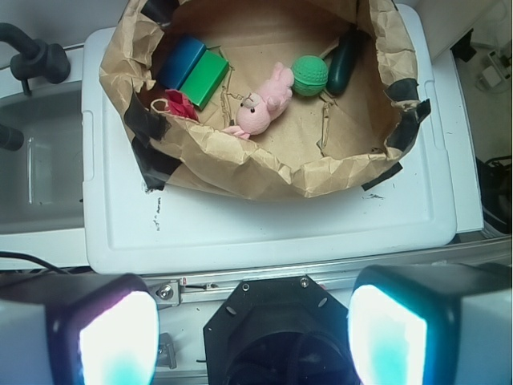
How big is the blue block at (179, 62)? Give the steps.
Actual size: about 6.1 cm
Edge pixels: (164, 85), (196, 39)
Apparent size = sqrt((196 - 164)^2 + (85 - 39)^2) = 56 px
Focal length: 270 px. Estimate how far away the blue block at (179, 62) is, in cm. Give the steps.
Depth = focal length * actual size / apparent size = 270 * 6.1 / 56 = 29.4 cm
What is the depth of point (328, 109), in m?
0.28
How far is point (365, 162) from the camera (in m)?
0.18
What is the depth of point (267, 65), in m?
0.29
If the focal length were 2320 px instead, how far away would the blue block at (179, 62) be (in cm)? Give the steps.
Depth = focal length * actual size / apparent size = 2320 * 6.1 / 56 = 252.7 cm
